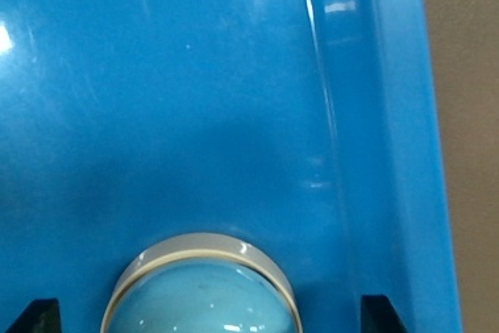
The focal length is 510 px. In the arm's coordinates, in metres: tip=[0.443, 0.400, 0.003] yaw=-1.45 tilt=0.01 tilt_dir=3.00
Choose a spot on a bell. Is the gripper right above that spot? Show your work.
Bell: pixel (203, 323)
Going straight down, the gripper lands at: (210, 305)
Offset right in the picture: about 0.000 m
Offset up in the picture: about 0.007 m, after correcting for the viewing angle (in raw pixels, the point is below the landing spot)
Picture right, in the arm's axes = (cos(yaw), sin(yaw)) = (cos(-1.45), sin(-1.45)) = (0.121, -0.993)
Picture up, in the arm's axes = (-sin(yaw), cos(yaw)) = (0.993, 0.121)
Move = offset right * picture right + offset up * picture up = 0.000 * (0.121, -0.993) + 0.007 * (0.993, 0.121) = (0.007, 0.001) m
Target = tip + move = (0.443, 0.400) + (0.007, 0.001) = (0.450, 0.401) m
Distance to move = sqrt(0.007^2 + 0.001^2) = 0.007 m
Lined up (within 0.02 m)? 0.007 < 0.02, so yes
